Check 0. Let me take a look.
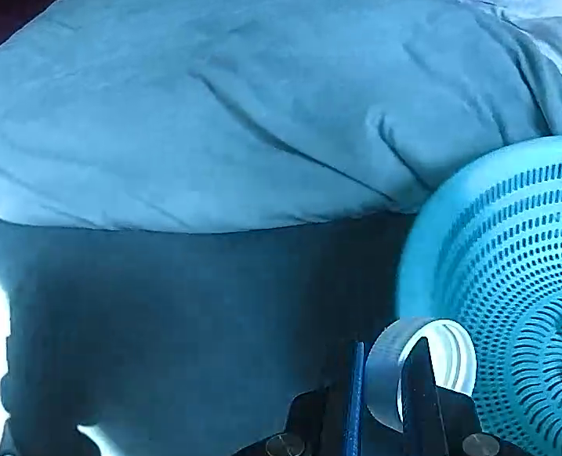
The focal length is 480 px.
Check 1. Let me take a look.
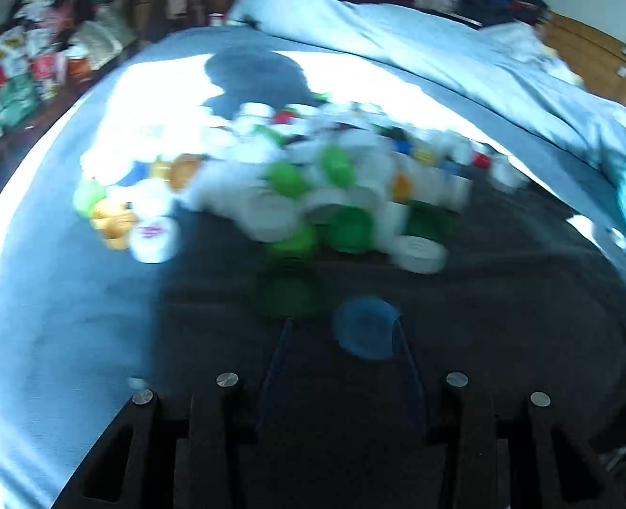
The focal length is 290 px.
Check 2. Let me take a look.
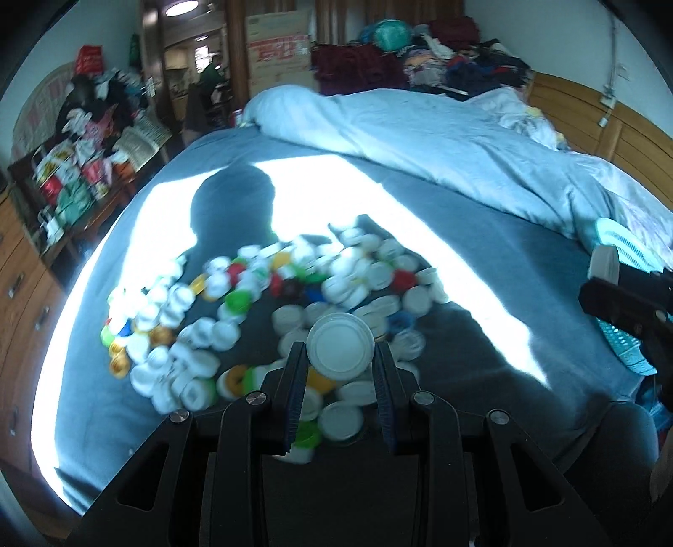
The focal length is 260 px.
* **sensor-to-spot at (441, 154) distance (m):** 0.575
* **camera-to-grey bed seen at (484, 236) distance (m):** 0.424
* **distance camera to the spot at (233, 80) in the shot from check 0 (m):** 0.604
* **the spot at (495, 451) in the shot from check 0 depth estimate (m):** 0.071
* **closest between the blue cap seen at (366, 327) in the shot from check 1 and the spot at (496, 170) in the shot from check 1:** blue cap seen at (366, 327) in the shot from check 1
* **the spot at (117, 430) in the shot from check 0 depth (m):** 0.367
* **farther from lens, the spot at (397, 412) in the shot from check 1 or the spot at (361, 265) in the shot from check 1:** spot at (361, 265) in the shot from check 1
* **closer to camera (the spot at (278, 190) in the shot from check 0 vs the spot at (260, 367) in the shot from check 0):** spot at (260, 367) in the shot from check 0
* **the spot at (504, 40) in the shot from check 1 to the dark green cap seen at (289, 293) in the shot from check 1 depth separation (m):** 0.758
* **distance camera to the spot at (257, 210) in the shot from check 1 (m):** 0.170
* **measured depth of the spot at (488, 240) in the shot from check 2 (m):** 0.414
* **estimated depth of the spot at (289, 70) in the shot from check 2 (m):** 1.146
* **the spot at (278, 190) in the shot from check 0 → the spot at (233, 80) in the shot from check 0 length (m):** 0.188
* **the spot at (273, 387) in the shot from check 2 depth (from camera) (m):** 0.091
